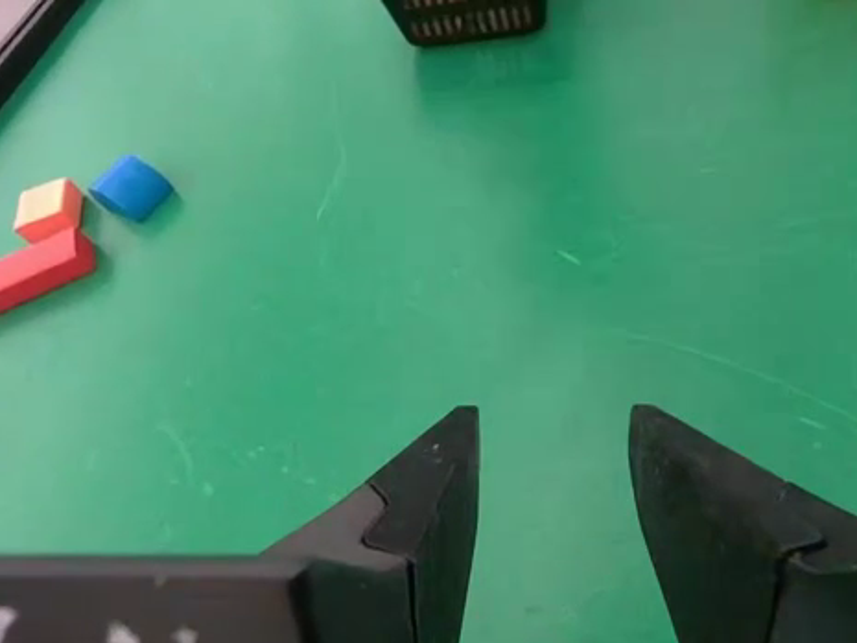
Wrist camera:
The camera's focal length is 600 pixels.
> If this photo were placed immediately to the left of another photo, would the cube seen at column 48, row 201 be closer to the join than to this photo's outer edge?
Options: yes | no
no
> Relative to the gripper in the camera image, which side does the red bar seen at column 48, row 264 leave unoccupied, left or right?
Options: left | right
right
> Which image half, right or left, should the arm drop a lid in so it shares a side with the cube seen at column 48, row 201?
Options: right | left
left
